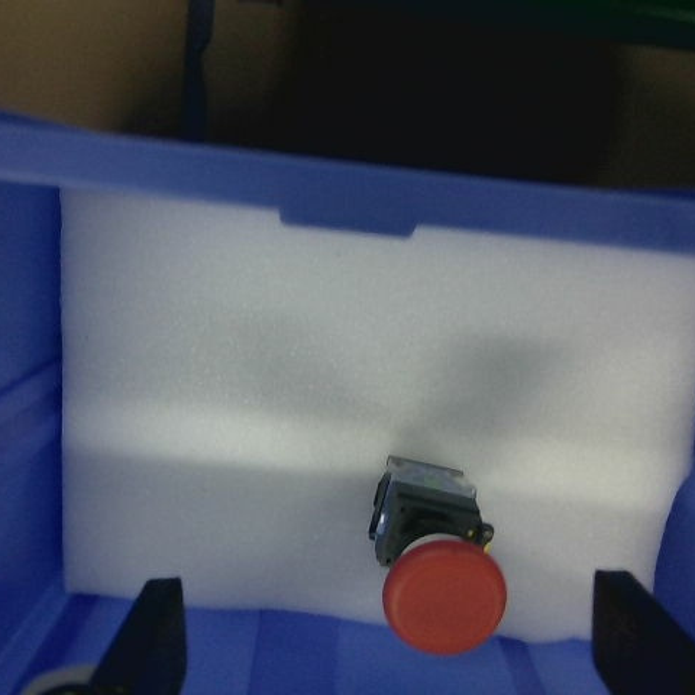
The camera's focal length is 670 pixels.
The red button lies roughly 0.076 metres from the fingertips.
